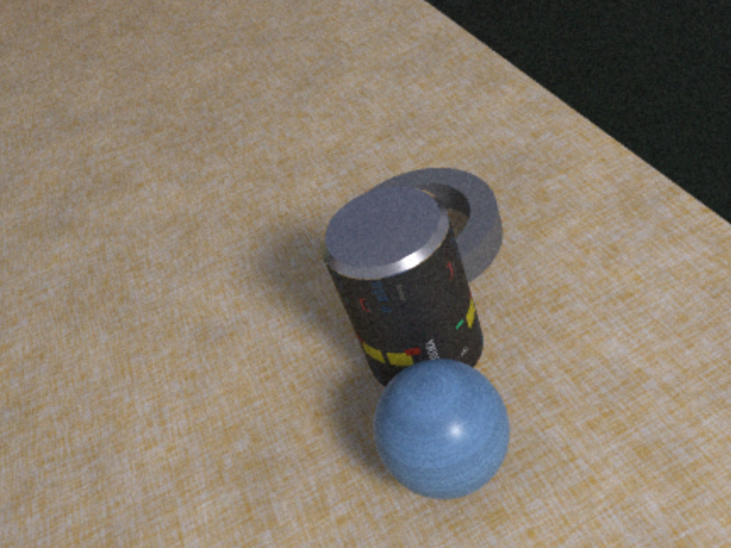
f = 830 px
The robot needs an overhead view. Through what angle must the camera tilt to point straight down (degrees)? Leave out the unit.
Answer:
48
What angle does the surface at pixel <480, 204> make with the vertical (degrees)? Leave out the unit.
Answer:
90
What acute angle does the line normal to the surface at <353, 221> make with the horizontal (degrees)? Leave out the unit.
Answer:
90
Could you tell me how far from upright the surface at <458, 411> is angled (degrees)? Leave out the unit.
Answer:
56
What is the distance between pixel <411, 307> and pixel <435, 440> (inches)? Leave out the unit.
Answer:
3
